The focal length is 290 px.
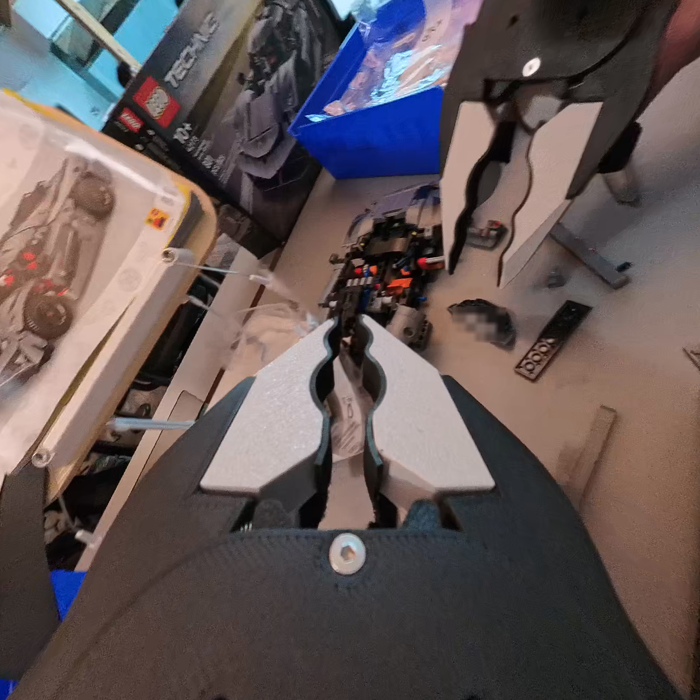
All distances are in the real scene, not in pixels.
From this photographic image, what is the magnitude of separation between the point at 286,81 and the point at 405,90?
23.6 centimetres

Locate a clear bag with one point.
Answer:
[346, 424]

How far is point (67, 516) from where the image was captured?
61.93 inches

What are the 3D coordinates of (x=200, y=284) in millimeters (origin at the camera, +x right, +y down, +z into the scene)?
(-648, -282, 1275)

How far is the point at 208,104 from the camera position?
0.403m

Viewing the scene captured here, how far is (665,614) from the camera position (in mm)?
142

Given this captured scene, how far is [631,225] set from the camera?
21.6 centimetres

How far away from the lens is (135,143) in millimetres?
379

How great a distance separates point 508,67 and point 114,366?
1.110 ft

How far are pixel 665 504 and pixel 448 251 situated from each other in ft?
0.624

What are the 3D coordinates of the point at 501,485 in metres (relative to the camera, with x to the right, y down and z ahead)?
(0.033, 0.029, 0.064)

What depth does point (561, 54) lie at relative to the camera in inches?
5.30

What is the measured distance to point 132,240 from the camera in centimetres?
25.9

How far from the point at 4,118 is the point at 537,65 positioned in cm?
41.0

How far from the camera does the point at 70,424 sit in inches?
9.35

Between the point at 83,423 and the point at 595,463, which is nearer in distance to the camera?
the point at 595,463

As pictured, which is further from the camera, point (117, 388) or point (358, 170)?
point (358, 170)

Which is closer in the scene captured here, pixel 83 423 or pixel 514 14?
pixel 514 14
